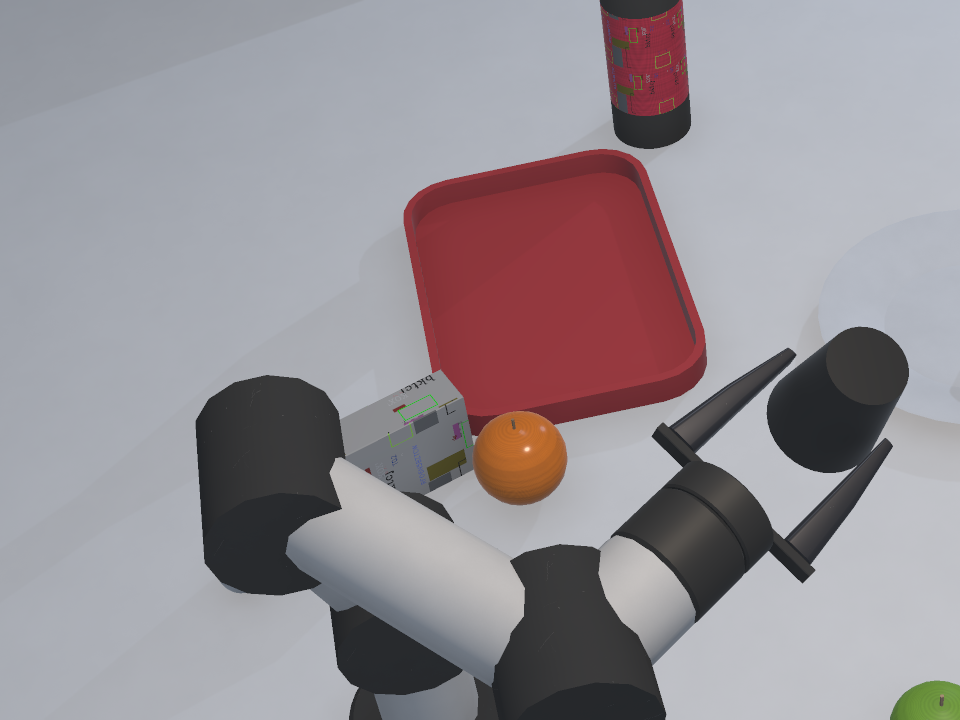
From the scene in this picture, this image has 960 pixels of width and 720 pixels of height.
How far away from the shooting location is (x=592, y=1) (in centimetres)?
189.5

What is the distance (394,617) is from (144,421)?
591 millimetres

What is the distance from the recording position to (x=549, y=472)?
4.480ft

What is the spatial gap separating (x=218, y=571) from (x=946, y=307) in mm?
735

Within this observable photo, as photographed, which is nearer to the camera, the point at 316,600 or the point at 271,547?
the point at 271,547

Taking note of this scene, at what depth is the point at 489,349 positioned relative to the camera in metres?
1.532

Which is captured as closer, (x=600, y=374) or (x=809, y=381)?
(x=809, y=381)

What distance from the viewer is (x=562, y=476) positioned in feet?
4.544

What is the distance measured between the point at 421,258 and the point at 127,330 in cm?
27.9

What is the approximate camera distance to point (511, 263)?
160.8cm

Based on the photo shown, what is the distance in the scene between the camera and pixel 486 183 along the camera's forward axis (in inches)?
65.85

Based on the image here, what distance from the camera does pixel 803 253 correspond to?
1.567 meters

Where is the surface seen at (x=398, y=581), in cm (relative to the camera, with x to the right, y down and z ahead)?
(-4.6, 12.5, 99.4)

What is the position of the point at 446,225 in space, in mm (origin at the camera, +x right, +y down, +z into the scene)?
(-32, -127, 1660)

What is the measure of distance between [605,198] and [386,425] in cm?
39.8

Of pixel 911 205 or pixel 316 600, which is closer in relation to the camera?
pixel 316 600

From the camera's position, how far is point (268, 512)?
1002mm
